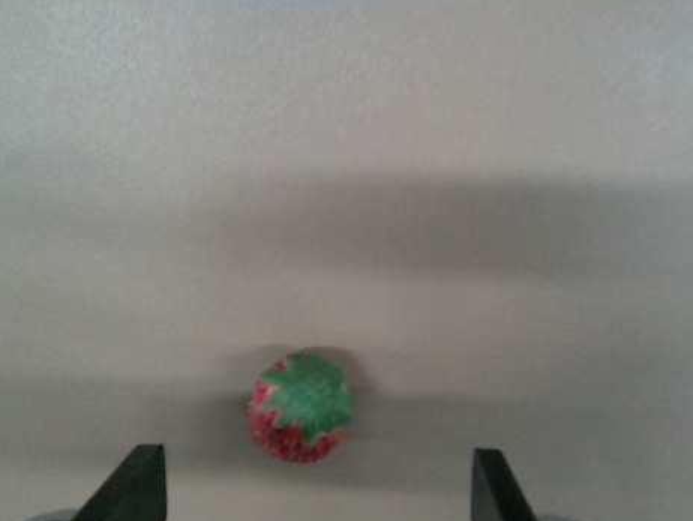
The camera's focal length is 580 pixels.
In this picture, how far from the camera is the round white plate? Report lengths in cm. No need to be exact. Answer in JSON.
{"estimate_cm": null}
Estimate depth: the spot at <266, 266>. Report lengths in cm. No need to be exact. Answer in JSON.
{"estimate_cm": 19}
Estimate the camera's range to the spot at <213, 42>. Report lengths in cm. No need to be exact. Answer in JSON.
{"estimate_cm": 17}
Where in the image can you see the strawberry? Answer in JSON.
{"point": [300, 409]}
